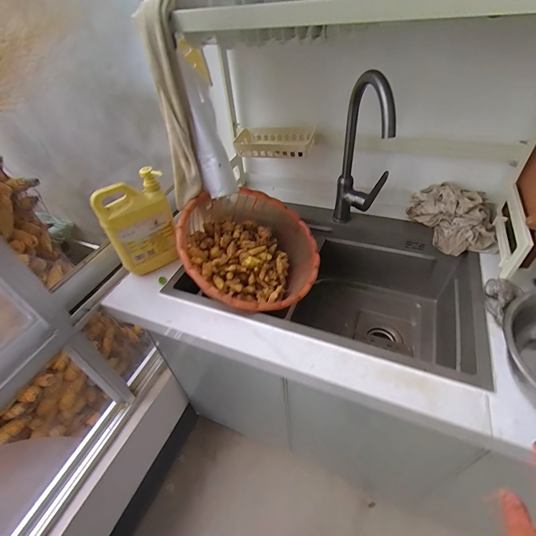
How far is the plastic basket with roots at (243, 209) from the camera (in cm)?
77.6
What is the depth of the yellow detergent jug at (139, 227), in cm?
69.1
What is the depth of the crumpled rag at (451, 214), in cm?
75.1
